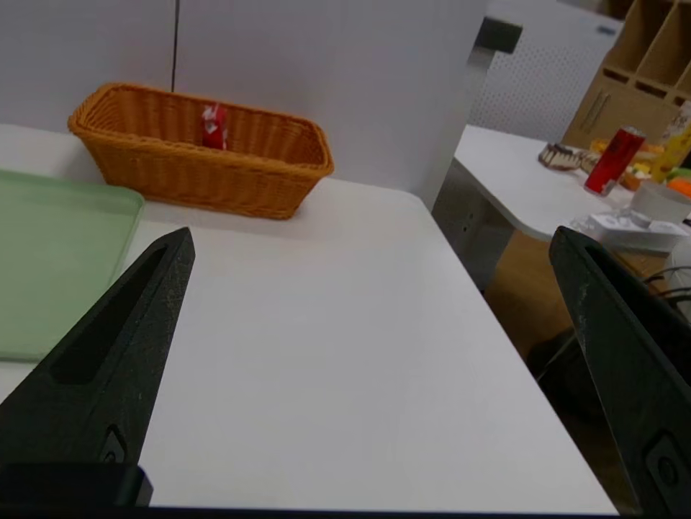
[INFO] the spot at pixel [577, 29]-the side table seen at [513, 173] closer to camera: The side table seen at [513, 173].
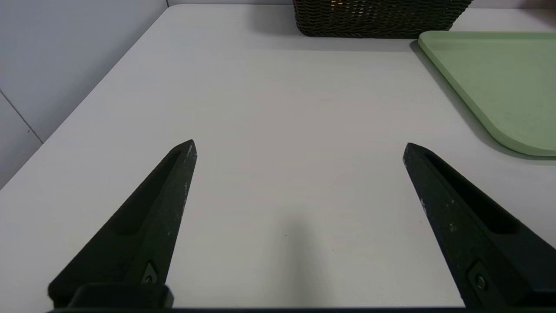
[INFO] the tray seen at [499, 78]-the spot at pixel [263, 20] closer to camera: The tray seen at [499, 78].
